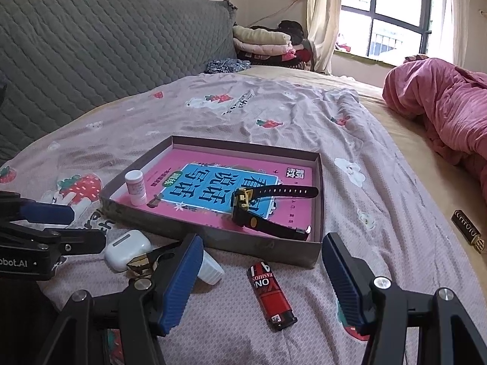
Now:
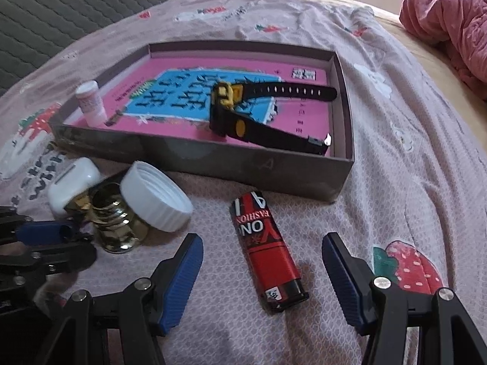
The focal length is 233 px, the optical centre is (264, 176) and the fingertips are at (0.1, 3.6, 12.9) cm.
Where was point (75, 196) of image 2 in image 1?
[134, 258]
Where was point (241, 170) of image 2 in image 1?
[253, 249]
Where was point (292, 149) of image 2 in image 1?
[285, 237]
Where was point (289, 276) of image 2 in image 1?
[285, 308]
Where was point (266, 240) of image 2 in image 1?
[271, 289]
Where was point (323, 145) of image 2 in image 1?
[305, 233]
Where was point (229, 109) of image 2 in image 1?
[247, 210]
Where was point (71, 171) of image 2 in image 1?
[126, 239]
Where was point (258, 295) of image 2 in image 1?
[267, 321]
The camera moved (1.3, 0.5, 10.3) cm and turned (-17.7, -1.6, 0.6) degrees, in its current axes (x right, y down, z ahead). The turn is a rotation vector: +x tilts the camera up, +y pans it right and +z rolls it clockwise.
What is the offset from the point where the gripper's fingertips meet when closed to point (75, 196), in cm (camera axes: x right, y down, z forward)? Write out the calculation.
Same point in image 1: (134, 258)
Lens distortion: too large to triangulate
Depth by eye ≈ 14.2 cm
Right of the camera ≈ -15.2 cm
Down from the camera ≈ 1.6 cm
Offset = (right, down, depth) − fingertips = (-15.2, 1.6, 14.2) − (0.1, 3.6, 12.9) = (-15.3, -2.0, 1.3) cm
Would closing now pinch that exact spot? no
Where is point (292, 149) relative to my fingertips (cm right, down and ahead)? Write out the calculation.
Same point in image 1: (285, 237)
Lens distortion: too large to triangulate
Depth by eye ≈ 16.1 cm
Right of the camera = (x − centre x) × depth ÷ focal length = (292 − 264) × 16.1 ÷ 233 = 1.9 cm
Down from the camera = (y − centre y) × depth ÷ focal length = (149 − 176) × 16.1 ÷ 233 = -1.9 cm
Offset = (right, down, depth) − fingertips = (1.9, -1.9, 16.1) − (0.1, 3.6, 12.9) = (1.8, -5.5, 3.2) cm
Would closing now pinch that exact spot? no
